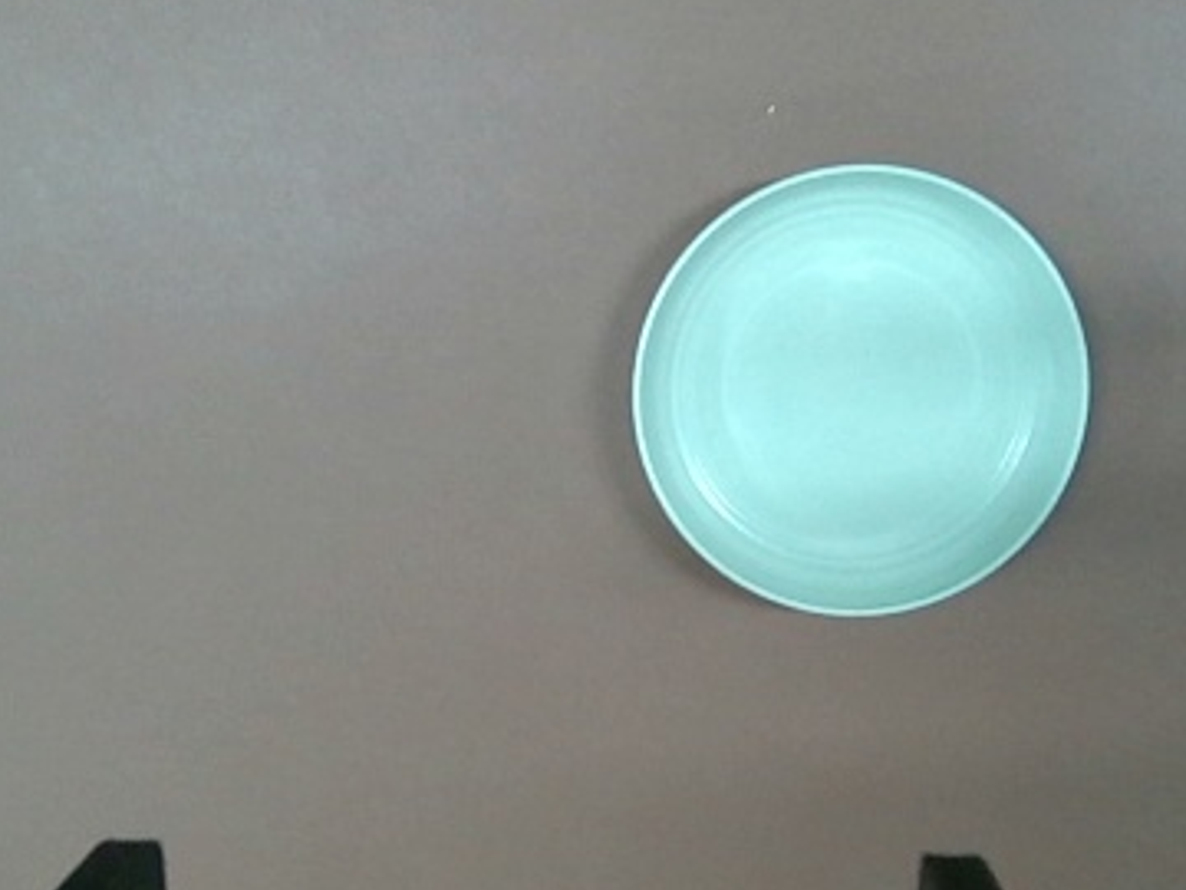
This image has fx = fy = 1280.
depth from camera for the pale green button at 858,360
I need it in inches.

about 20.7 inches

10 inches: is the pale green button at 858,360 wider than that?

no

